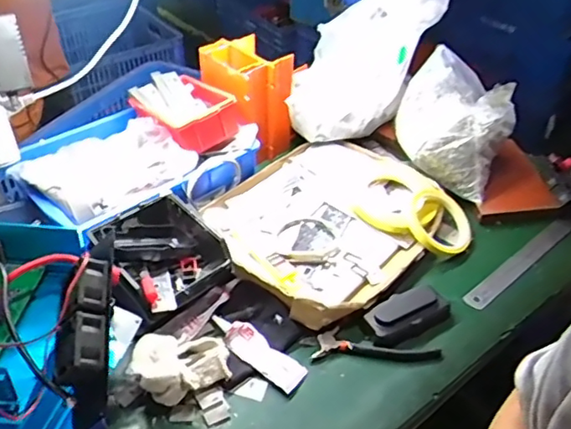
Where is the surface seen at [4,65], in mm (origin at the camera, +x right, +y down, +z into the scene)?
(-309, -164, 633)

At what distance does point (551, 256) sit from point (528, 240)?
72 mm

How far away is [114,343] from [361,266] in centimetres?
30.3

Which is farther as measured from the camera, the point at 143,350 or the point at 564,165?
the point at 564,165

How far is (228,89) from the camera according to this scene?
2.704 feet

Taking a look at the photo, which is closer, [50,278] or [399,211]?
[50,278]

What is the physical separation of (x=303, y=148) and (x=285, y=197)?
116 millimetres

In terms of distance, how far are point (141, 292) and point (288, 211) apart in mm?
256

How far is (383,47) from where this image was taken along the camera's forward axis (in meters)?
0.847

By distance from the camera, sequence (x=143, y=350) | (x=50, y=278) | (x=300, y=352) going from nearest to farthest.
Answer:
(x=50, y=278)
(x=143, y=350)
(x=300, y=352)

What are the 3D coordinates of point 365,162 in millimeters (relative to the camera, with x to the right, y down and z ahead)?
(119, -78, 855)

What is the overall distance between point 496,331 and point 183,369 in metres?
0.352

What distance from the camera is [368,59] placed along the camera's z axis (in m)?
0.853

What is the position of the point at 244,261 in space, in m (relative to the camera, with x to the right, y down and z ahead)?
(-0.051, 0.058, 0.707)

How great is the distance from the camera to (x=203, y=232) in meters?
0.691

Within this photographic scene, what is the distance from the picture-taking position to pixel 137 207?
27.31 inches

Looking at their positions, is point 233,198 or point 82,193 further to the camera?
point 233,198

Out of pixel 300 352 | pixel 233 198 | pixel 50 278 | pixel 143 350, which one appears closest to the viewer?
pixel 50 278

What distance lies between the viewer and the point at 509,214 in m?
0.778

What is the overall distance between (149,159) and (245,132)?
0.140 m

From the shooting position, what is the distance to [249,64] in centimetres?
82.0

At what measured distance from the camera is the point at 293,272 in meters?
0.682

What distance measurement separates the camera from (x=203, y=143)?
30.62 inches
